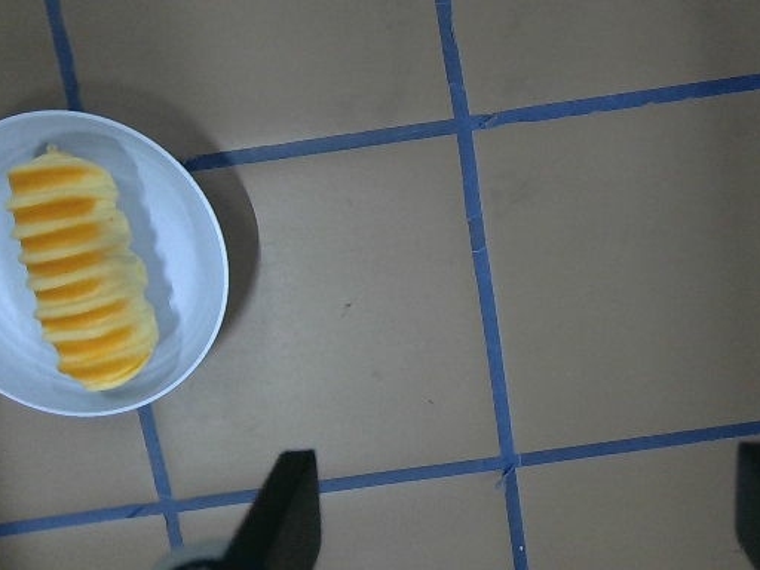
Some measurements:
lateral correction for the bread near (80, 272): left
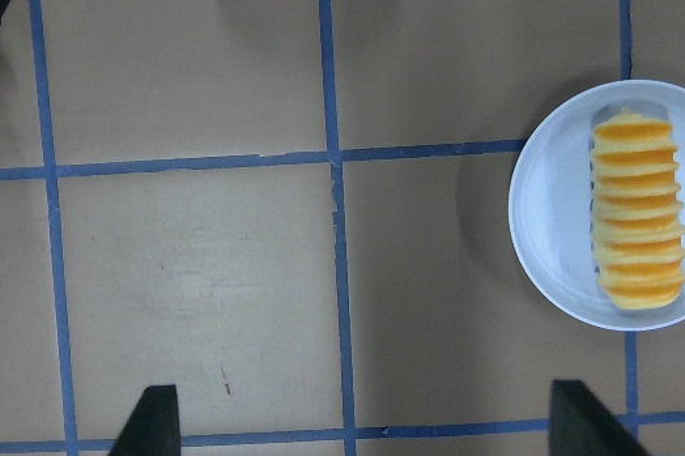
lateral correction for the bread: right
